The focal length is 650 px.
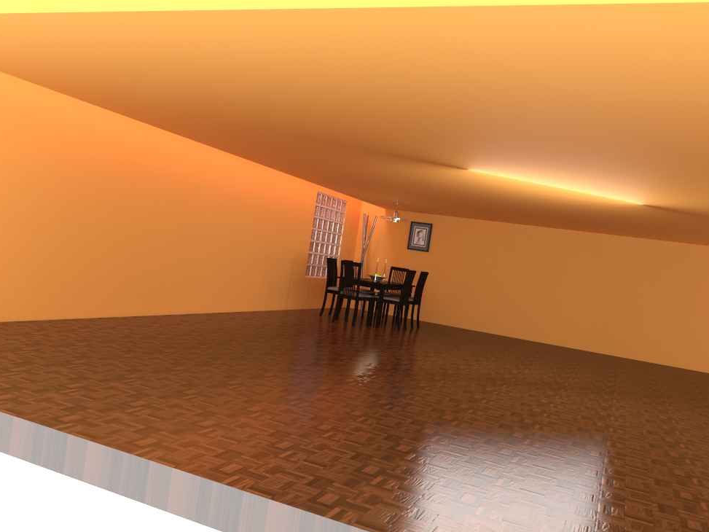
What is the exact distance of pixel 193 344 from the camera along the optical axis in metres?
5.12

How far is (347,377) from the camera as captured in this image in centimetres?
466

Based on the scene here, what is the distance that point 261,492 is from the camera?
230 cm

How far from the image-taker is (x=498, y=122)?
3.52m

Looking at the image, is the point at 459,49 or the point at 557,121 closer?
the point at 459,49

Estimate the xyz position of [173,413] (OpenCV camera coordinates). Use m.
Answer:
(-0.87, 0.71, 3.12)

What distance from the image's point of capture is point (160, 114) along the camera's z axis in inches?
191

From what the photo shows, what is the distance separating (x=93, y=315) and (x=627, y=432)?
14.5 feet

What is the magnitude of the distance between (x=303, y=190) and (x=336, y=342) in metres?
3.14

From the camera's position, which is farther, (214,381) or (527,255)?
(527,255)

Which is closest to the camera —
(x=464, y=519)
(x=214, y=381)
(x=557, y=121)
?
(x=464, y=519)

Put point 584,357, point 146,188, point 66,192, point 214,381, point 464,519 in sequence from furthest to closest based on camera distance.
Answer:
point 584,357 > point 146,188 > point 66,192 > point 214,381 > point 464,519

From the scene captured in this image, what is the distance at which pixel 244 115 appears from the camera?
440 centimetres

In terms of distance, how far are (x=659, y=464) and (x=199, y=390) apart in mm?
2570

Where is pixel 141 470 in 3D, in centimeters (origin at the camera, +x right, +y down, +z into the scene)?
(-81, 78, 247)

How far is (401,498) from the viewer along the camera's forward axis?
8.01ft

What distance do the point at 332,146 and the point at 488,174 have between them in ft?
4.36

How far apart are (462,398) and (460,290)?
18.7 ft

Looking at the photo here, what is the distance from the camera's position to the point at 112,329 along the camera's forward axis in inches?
207

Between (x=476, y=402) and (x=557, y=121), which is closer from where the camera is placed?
(x=557, y=121)

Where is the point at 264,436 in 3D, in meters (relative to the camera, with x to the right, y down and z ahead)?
(-0.41, 0.78, 2.97)

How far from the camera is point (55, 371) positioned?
361 cm

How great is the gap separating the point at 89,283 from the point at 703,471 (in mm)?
4801
